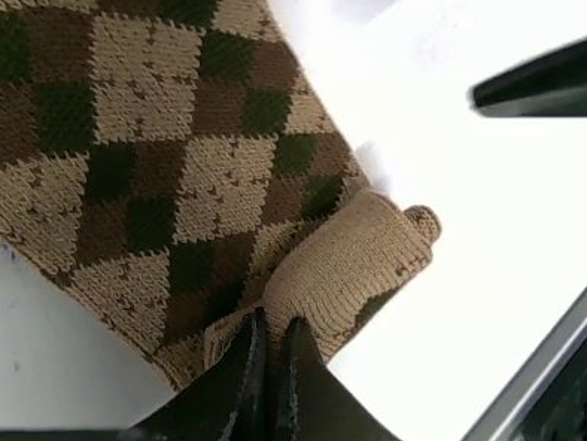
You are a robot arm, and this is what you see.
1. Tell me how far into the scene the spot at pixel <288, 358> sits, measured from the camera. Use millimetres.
approx. 110 millimetres
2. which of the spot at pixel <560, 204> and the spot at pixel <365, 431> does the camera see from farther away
the spot at pixel <560, 204>
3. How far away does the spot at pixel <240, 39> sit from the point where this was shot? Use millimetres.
approx. 134 millimetres
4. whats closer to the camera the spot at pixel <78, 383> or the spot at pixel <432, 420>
the spot at pixel <78, 383>
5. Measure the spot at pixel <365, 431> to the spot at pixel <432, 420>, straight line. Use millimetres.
approx. 168 millimetres
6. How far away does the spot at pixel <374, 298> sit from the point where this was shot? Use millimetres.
approx. 148 millimetres
